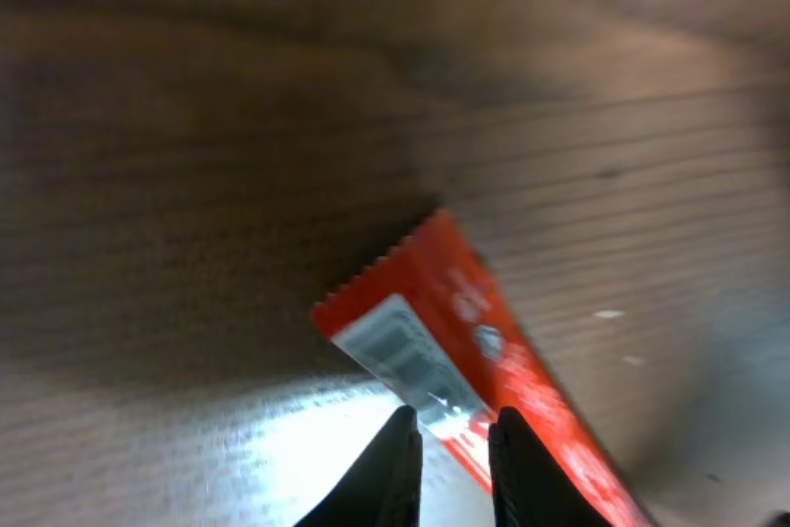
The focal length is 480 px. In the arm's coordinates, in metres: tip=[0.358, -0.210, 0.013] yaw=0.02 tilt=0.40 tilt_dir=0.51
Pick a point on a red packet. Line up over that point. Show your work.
Red packet: at (416, 319)
Spot straight below the gripper: (432, 409)
Gap right in the picture ≈ -0.004 m
Gap up in the picture ≈ 0.021 m
Picture right, in the arm's axes = (cos(yaw), sin(yaw)) = (cos(0.02), sin(0.02)) = (1.000, 0.020)
Picture up, in the arm's axes = (-sin(yaw), cos(yaw)) = (-0.020, 1.000)
Move = gap right · picture right + gap up · picture up = -0.004 · (1.000, 0.020) + 0.021 · (-0.020, 1.000) = (-0.004, 0.021) m
New position = tip + move = (0.358, -0.210) + (-0.004, 0.021) = (0.354, -0.189) m
Length of the move = √((-0.004)² + 0.021²) = 0.021 m
Lined up already (within 0.02 m)? 0.021 ≥ 0.02, so no
